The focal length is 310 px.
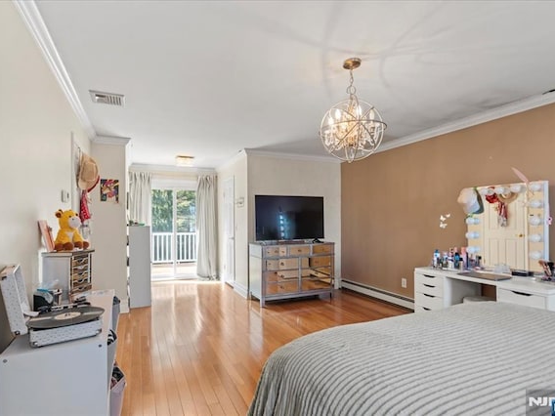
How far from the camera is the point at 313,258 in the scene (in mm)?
4812

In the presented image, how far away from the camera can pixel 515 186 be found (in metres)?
2.98

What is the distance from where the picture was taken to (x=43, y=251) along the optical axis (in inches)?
78.4

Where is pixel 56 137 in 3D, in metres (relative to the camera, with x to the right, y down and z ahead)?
(-1.61, -0.52, 2.23)

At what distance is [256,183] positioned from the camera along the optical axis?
5.01 m

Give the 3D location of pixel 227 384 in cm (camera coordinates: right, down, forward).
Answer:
(-39, 136, 237)

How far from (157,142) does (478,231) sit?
417 cm

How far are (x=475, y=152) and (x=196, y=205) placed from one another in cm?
497

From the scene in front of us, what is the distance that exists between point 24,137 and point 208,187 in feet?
16.3

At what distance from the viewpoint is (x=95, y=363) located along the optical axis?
122 centimetres

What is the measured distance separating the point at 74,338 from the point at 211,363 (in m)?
1.69

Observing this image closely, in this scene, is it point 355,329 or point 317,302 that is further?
point 317,302

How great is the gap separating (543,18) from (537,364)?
1.82 meters

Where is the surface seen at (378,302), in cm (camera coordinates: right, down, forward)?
(150, 140, 459)

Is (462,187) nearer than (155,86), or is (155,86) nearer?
(155,86)

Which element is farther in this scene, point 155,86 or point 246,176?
point 246,176

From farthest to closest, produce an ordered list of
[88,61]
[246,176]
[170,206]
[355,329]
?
[170,206]
[246,176]
[88,61]
[355,329]

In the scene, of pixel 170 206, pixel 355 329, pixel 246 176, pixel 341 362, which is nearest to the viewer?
pixel 341 362

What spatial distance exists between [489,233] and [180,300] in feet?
13.9

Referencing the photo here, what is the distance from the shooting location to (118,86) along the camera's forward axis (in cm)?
252

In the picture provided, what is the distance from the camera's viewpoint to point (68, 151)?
2.66 metres

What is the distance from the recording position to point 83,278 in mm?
2073

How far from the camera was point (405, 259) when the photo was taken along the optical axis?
4.27 m
